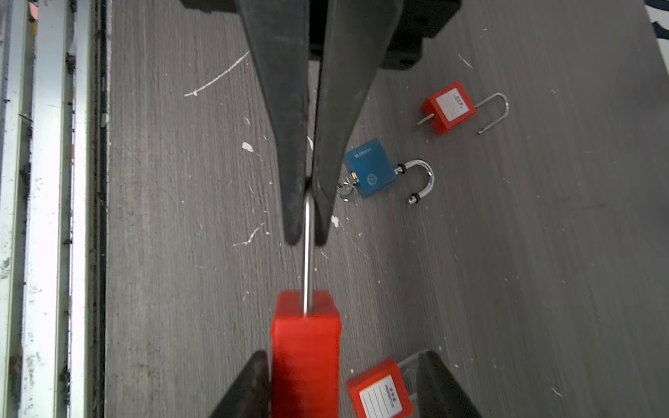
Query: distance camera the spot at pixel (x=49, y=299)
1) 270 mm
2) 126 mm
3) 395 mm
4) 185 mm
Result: 1) 270 mm
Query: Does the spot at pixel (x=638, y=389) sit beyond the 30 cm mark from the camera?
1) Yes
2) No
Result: 1) Yes
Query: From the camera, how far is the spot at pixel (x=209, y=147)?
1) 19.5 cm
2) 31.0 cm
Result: 2) 31.0 cm
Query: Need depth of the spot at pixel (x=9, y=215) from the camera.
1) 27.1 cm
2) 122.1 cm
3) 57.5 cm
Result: 1) 27.1 cm
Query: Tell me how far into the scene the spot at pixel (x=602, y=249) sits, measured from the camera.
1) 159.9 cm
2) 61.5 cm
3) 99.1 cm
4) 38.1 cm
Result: 4) 38.1 cm
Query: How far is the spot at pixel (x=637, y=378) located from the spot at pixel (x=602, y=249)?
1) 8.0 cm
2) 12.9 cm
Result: 2) 12.9 cm
